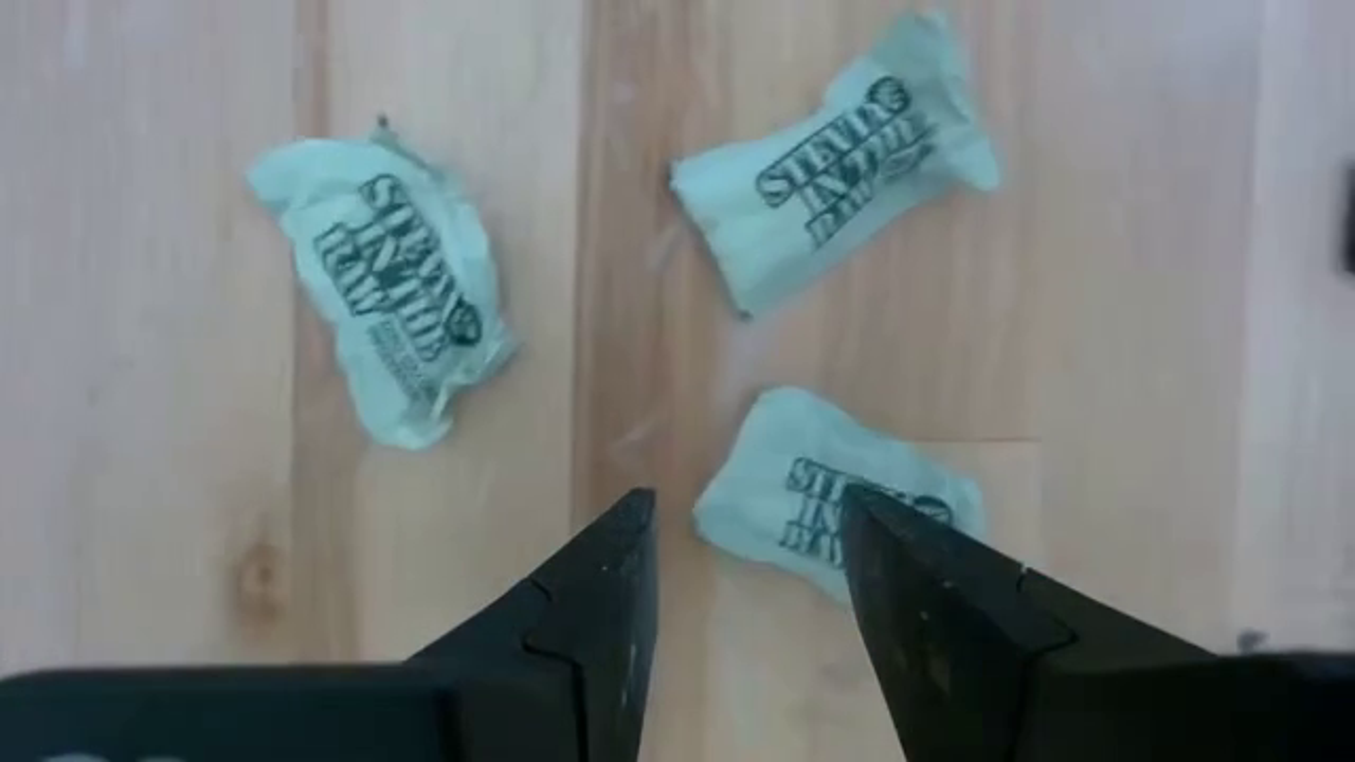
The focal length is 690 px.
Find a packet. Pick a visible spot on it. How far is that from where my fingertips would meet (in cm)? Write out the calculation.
Where the fingertips would meet: at (746, 508), depth ≈ 11.0 cm
Packet: at (792, 193), depth ≈ 11.9 cm
Forward = object depth − fingertip depth = 11.9 − 11.0 = 0.9 cm
Right of the fingertips ≈ 0.9 cm
Down from the fingertips ≈ -5.3 cm
Distance = √(forward² + right² + down²) = √(0.9² + 0.9² + (-5.3)²) = 5.5 cm
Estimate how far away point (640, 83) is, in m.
0.118
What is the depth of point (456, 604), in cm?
11.8
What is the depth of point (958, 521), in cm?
12.9
